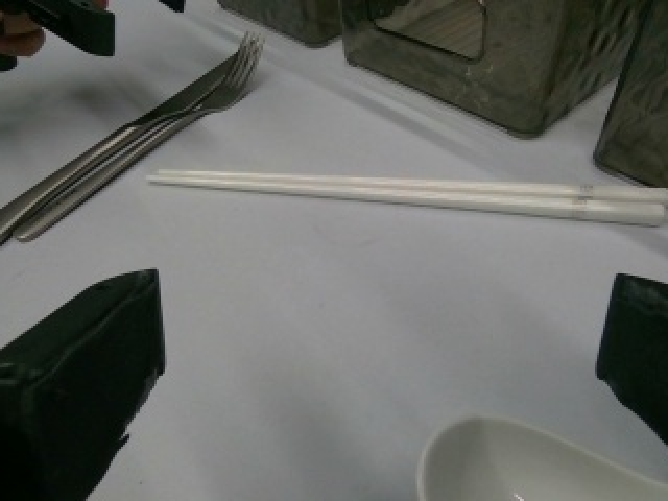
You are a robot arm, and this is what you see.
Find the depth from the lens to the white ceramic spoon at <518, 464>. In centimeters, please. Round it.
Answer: That's 12 centimeters.
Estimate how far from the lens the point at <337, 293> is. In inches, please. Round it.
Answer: 7 inches.
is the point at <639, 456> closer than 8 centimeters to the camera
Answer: no
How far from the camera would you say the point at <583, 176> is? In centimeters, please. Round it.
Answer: Somewhere near 21 centimeters.
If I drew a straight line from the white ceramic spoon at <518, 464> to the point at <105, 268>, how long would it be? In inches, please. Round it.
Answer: About 7 inches apart.
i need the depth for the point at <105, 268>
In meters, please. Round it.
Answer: About 0.21 meters.
